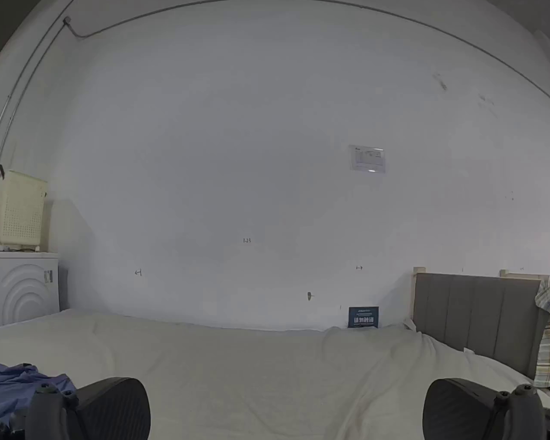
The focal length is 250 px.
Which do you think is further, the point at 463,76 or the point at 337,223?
the point at 463,76

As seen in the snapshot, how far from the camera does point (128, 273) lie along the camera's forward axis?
1.27 metres

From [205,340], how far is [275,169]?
94.5cm

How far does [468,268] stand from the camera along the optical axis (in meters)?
1.24

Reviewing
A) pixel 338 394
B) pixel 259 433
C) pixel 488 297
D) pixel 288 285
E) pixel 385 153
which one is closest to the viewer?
pixel 259 433

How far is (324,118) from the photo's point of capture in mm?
1427

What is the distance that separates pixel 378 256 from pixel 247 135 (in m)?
1.02

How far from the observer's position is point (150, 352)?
692mm

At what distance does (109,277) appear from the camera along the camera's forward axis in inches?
50.00

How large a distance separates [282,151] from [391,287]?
984 mm

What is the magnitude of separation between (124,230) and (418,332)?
171.2 centimetres

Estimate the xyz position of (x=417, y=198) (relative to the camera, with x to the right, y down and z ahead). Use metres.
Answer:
(0.853, -0.154, 1.328)

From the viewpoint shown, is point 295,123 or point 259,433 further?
point 295,123

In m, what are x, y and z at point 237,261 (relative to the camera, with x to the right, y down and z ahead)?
(-0.198, 0.213, 1.274)

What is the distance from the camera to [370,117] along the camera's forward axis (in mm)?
1431

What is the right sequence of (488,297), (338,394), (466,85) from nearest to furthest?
(338,394)
(488,297)
(466,85)

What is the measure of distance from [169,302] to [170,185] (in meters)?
0.67

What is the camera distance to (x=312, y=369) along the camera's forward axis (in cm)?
65.6

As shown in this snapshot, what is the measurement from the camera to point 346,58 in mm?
1531

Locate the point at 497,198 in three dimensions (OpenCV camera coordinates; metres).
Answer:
(1.623, -0.239, 1.326)

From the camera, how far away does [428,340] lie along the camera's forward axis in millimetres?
811

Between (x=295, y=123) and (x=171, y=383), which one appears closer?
(x=171, y=383)

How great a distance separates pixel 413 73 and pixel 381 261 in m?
1.50
